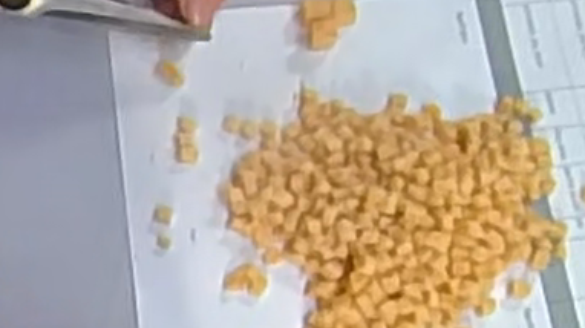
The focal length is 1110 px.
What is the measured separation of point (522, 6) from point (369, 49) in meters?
0.075

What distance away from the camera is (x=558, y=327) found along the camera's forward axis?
0.454 meters

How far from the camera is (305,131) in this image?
471 millimetres

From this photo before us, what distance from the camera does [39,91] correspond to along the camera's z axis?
0.476m

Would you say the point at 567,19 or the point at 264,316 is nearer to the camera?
the point at 264,316

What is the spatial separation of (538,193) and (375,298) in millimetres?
87

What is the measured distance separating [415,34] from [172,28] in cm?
11.3

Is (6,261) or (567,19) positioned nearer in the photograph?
(6,261)

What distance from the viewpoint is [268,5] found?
50.3cm

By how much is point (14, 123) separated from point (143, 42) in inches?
2.60

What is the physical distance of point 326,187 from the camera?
0.454 meters

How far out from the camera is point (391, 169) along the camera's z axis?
17.96 inches

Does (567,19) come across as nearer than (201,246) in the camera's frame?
No

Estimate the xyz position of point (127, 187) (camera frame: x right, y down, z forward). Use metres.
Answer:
(-0.068, 0.010, 0.458)

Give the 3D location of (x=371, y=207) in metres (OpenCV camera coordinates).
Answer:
(0.031, 0.018, 0.448)

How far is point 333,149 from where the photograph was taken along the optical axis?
0.463 meters

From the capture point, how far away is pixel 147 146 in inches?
18.36

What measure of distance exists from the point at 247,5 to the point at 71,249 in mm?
138

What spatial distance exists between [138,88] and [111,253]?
7.7cm

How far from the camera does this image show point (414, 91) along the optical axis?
49.0cm

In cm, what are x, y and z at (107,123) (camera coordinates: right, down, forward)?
(-7.9, -1.7, 47.1)
